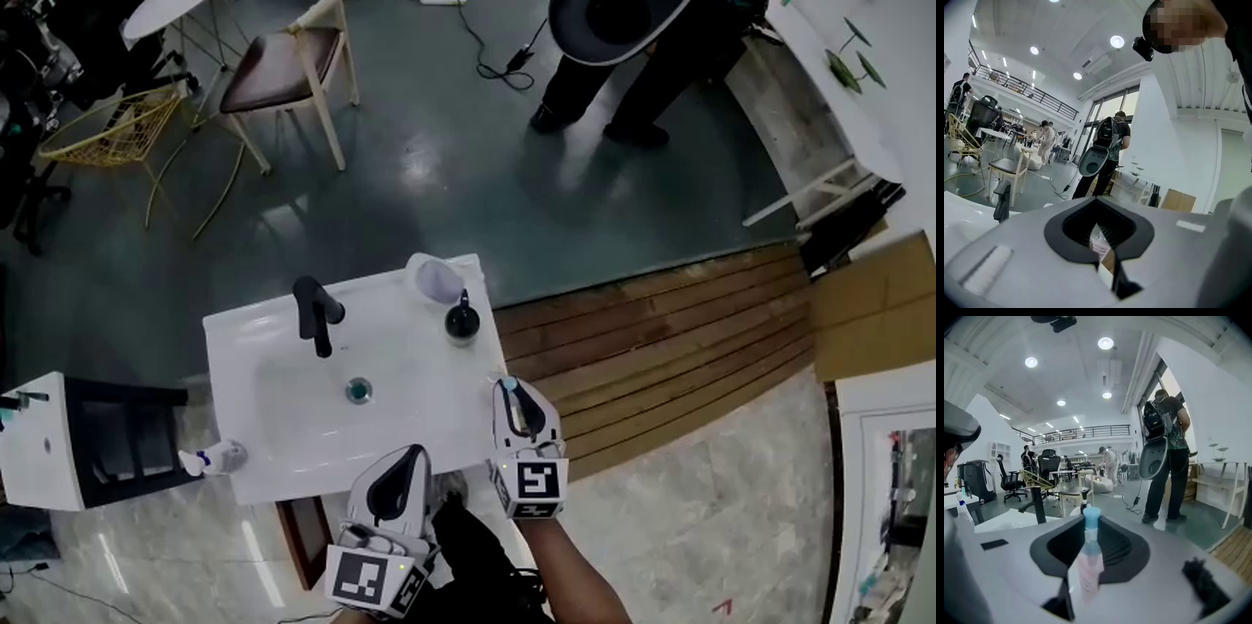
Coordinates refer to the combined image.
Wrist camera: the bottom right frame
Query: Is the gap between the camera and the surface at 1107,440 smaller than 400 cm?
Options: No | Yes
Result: No
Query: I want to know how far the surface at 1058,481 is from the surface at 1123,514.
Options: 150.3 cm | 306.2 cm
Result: 150.3 cm
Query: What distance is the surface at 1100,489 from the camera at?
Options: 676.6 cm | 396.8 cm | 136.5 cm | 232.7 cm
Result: 232.7 cm
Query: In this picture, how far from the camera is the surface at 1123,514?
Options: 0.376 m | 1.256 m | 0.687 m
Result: 1.256 m
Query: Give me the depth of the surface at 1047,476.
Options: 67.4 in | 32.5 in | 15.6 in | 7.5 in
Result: 67.4 in
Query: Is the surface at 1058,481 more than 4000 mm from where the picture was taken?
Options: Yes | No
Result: No
